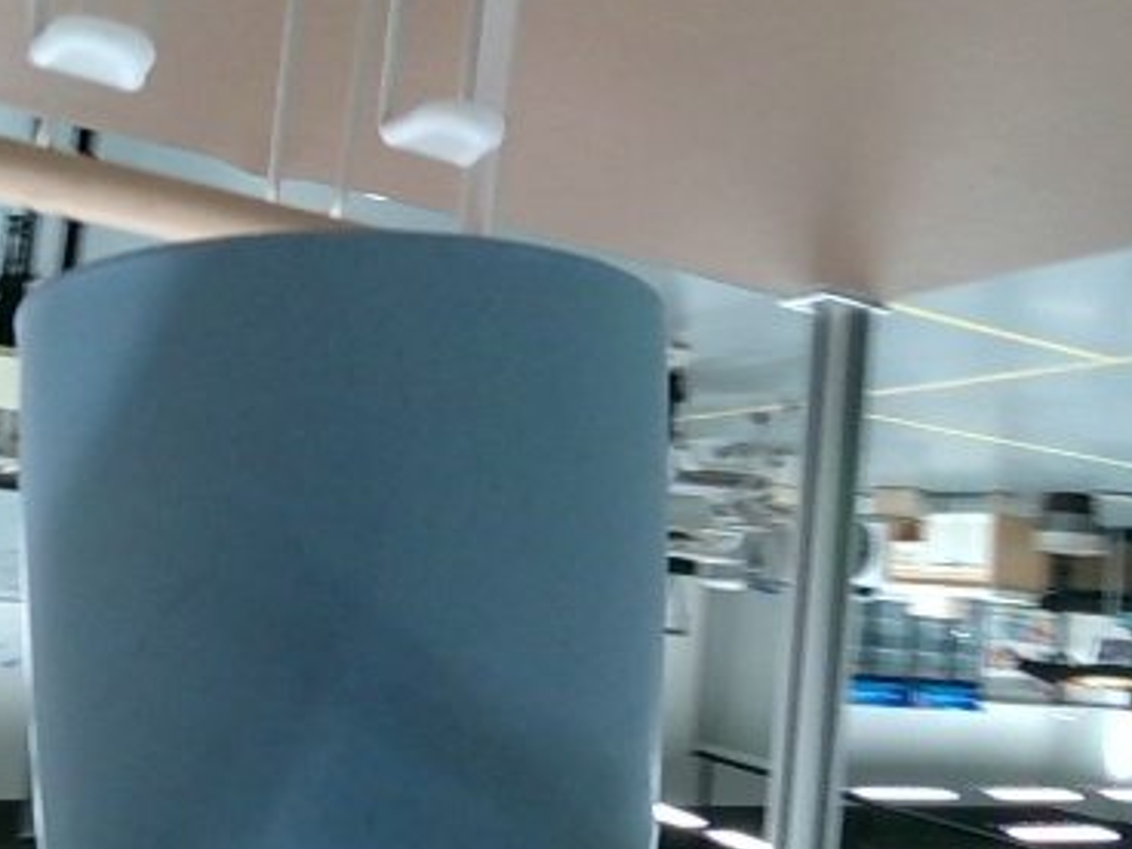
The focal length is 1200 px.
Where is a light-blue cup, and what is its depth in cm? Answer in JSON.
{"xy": [349, 472], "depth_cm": 10.4}
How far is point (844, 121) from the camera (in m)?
0.601
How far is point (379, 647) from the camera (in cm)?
10.6
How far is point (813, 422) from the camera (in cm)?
100.7
